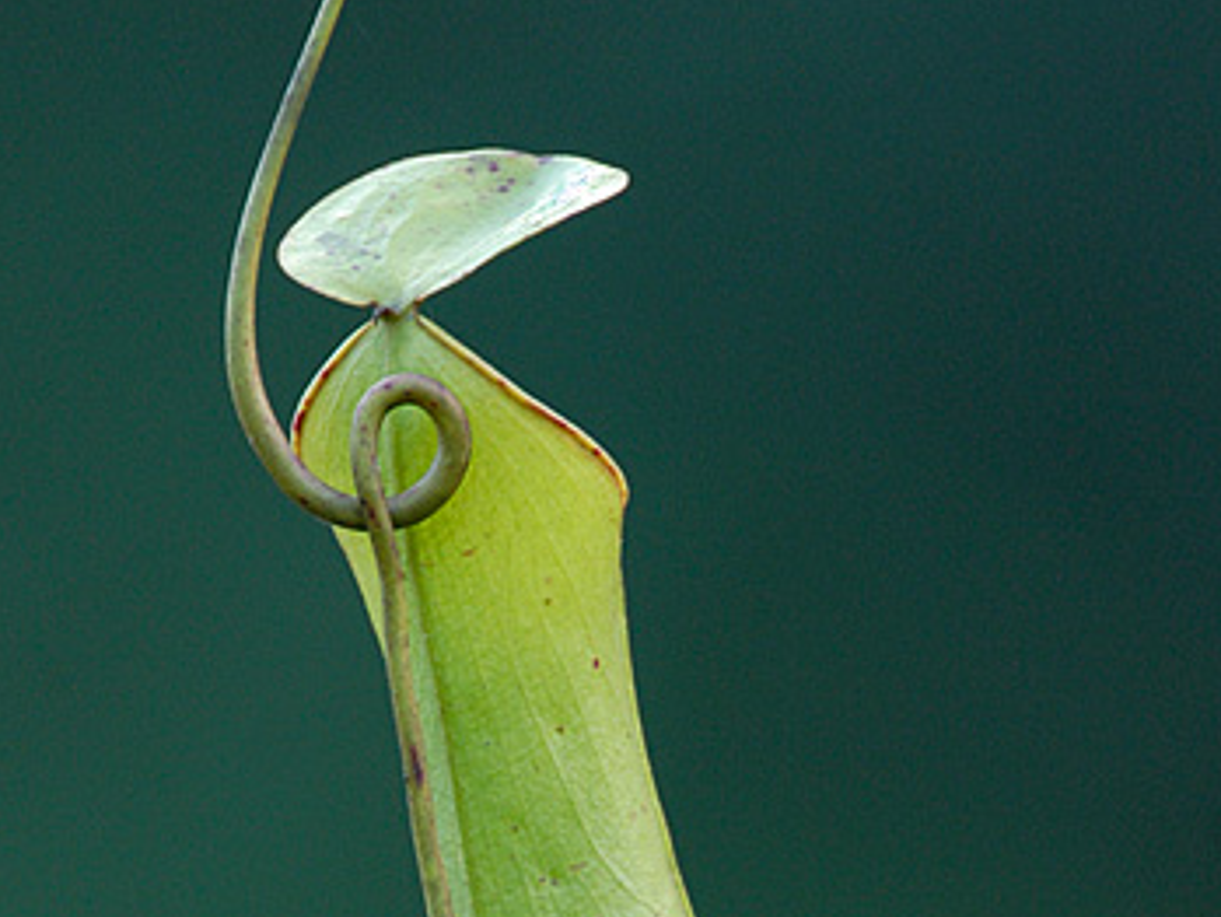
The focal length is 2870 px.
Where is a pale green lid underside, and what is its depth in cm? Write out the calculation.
Pixel: (435, 222)
Endpoints: (285, 267), (624, 173)
Size in pixels = sqrt((624 - 285)**2 + (267 - 173)**2) = 352 px
True size ~ 2.7 cm
Distance from the camera = focal length * true size / size in pixels = 2870 * 2.7 / 352 = 22.0 cm
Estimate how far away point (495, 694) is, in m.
0.22
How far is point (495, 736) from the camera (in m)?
0.22
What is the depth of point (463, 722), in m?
0.22
